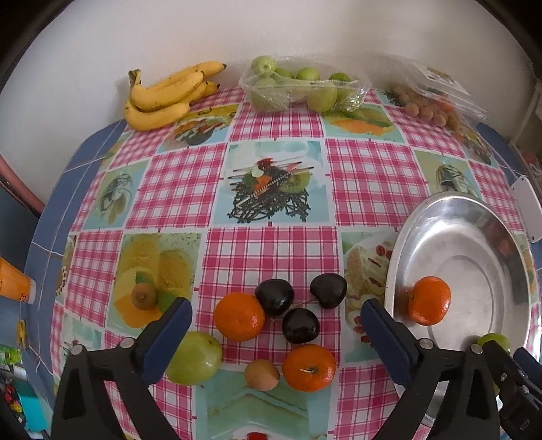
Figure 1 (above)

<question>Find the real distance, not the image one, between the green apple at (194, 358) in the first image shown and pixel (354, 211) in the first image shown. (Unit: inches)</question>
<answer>7.3 in</answer>
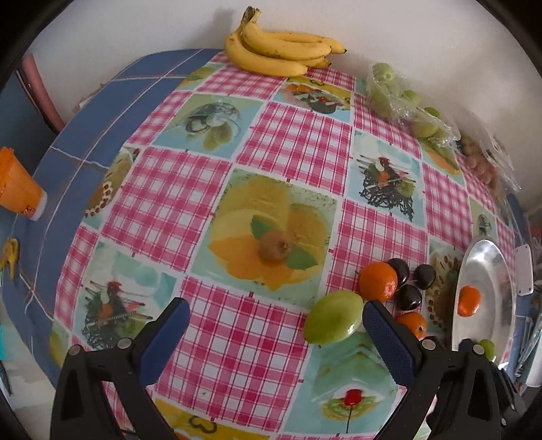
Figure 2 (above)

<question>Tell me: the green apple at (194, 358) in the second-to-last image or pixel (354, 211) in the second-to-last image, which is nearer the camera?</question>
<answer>the green apple at (194, 358) in the second-to-last image</answer>
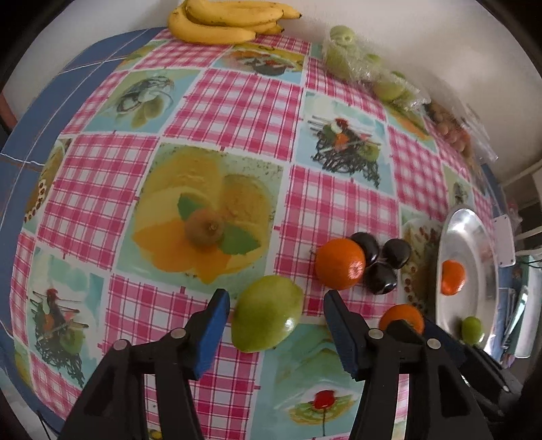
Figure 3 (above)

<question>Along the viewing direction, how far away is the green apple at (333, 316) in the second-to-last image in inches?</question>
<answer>5.5 in</answer>
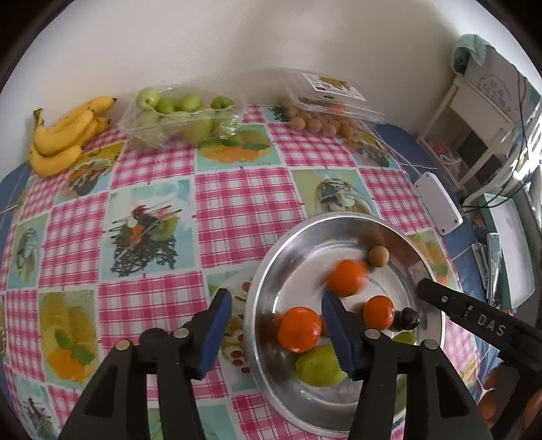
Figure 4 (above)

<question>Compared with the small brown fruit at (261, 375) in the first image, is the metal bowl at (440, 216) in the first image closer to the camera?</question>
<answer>no</answer>
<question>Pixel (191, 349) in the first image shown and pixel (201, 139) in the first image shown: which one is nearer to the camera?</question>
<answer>pixel (191, 349) in the first image shown</answer>
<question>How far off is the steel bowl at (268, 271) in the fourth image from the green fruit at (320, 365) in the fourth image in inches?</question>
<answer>3.6 in</answer>
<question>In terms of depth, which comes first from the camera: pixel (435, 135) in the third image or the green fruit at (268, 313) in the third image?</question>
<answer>the green fruit at (268, 313) in the third image</answer>
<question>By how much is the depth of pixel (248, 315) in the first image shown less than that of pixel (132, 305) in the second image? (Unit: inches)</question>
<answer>0.8 in</answer>
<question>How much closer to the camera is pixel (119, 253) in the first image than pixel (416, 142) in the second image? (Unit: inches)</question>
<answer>2.4 in</answer>
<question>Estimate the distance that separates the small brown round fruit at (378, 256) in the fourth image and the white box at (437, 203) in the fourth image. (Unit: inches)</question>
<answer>8.2 in</answer>
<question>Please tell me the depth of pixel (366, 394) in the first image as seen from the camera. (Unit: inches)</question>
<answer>4.7 in</answer>
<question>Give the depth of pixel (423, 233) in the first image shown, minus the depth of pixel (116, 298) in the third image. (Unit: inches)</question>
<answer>1.8 in</answer>
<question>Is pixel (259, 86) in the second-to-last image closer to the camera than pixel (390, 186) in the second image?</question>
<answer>yes</answer>
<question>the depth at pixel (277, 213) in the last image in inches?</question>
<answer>9.6 in</answer>
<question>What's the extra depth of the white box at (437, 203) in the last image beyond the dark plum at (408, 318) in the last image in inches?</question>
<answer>4.1 in</answer>
